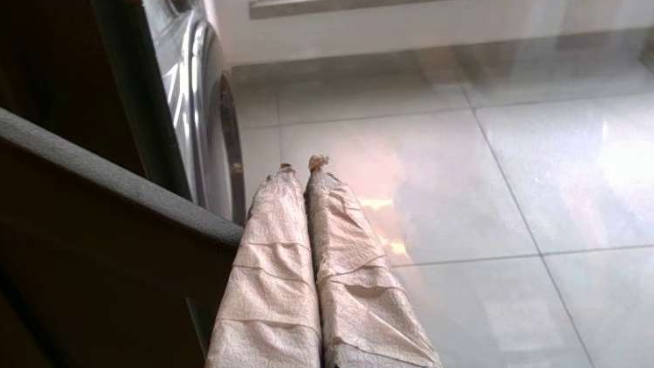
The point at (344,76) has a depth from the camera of 194 centimetres.
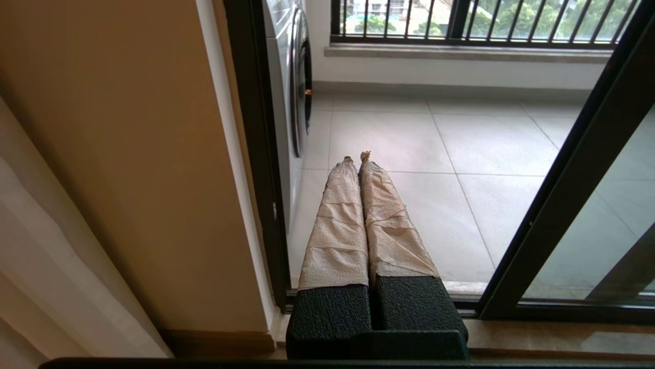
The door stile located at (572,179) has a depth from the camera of 65 centimetres.
